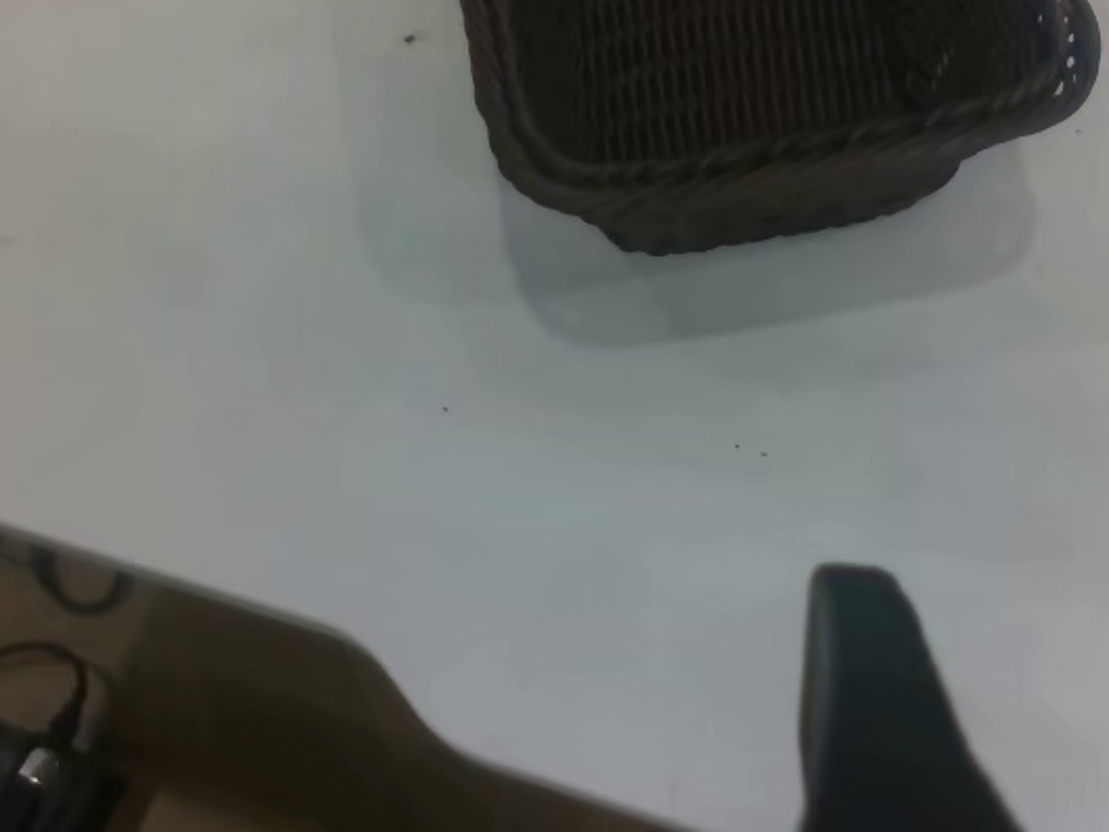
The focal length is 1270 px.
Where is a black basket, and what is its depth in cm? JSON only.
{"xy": [782, 192], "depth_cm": 39.7}
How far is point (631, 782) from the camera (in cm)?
40.5
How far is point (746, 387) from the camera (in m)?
0.46
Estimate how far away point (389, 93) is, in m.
0.53
